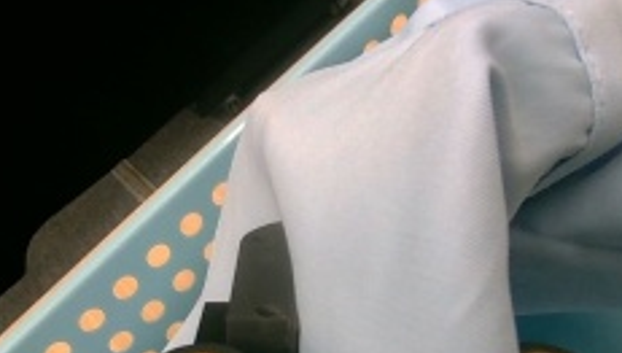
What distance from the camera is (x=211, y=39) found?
1187mm

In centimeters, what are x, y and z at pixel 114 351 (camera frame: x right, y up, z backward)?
(-6.8, -6.1, -19.5)

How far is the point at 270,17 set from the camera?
1259 mm

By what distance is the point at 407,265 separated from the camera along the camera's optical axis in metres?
0.073

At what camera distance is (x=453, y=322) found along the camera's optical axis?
0.066 metres

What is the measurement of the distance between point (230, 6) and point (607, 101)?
3.796 ft

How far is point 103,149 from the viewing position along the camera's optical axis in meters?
1.151

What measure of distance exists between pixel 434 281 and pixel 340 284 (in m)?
0.014

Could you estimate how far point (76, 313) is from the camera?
0.182m

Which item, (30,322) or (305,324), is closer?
(305,324)

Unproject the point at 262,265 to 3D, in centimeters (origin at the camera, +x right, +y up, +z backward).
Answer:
(-0.8, -1.4, -9.1)

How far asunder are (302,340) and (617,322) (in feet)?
0.478

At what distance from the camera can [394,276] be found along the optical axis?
74 mm

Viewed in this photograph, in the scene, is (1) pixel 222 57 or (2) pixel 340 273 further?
(1) pixel 222 57

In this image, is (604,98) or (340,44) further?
(340,44)

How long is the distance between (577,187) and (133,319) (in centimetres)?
15.2

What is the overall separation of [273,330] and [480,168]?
0.034 metres

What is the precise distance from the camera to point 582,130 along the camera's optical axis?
89 mm

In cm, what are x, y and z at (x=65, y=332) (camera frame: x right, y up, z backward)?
(-7.9, -5.0, -18.2)

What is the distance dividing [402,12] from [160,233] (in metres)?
0.120

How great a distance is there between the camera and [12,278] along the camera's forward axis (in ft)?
3.728

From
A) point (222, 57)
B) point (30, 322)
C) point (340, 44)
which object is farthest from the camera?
point (222, 57)

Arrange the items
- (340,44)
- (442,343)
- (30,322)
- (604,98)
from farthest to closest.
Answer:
(340,44) → (30,322) → (604,98) → (442,343)
